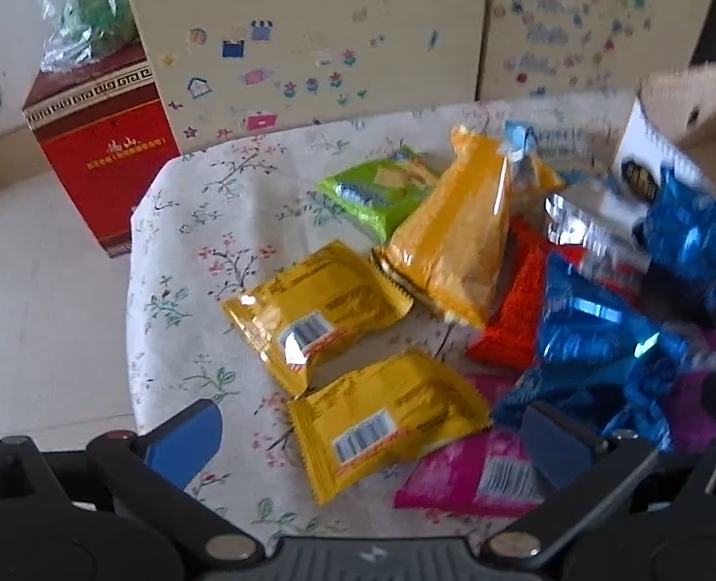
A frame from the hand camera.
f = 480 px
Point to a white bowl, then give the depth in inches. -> no white bowl visible
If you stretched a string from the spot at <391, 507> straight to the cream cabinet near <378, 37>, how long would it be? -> 12.7 inches
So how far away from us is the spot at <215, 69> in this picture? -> 13.0 inches
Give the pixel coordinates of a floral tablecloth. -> <197, 271>
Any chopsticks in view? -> no
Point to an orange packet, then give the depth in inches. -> <462, 239>, 9.8 inches
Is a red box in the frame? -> yes
